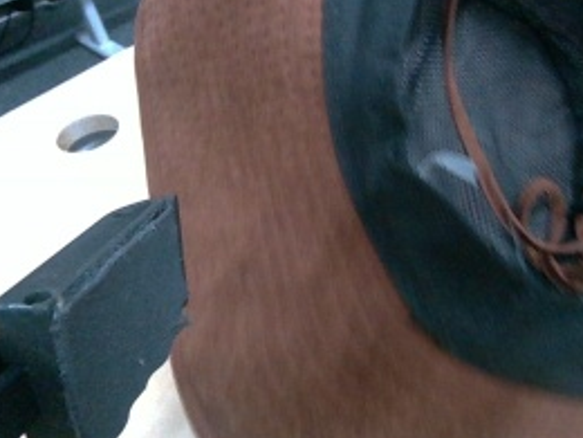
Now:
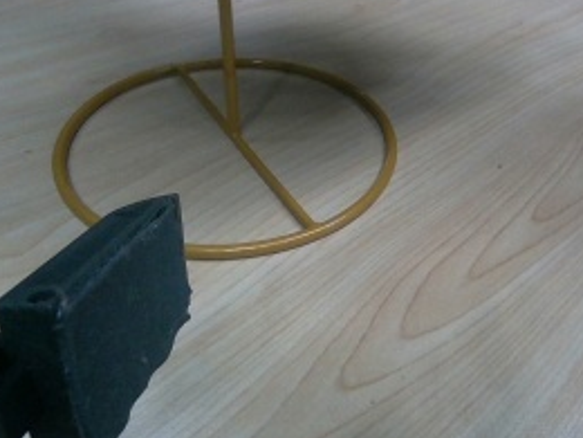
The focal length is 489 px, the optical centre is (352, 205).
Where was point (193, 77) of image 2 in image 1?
out of view
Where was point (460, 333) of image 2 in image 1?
out of view
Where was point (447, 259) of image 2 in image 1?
out of view
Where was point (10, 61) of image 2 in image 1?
out of view
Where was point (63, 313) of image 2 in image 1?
on the gripper
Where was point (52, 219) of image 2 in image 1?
out of view
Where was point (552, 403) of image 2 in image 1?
out of view
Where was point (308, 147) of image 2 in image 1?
out of view
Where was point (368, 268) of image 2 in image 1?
out of view
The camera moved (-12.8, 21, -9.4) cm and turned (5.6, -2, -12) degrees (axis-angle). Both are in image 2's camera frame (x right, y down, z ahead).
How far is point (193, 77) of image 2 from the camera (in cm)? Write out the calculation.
Same point in image 1: out of view, so can't triangulate
Depth ~ 28.5 cm
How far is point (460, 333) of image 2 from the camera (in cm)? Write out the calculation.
Same point in image 1: out of view, so can't triangulate
Depth ~ 16.6 cm
